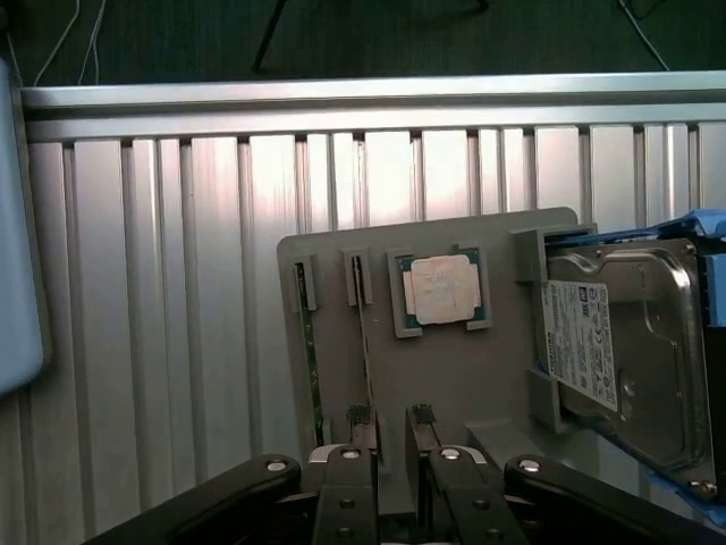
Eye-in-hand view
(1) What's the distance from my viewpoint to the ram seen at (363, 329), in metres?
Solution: 0.281 m
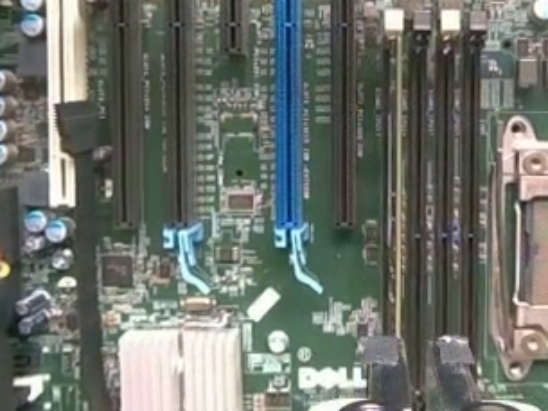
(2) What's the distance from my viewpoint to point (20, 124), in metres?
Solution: 0.282 m
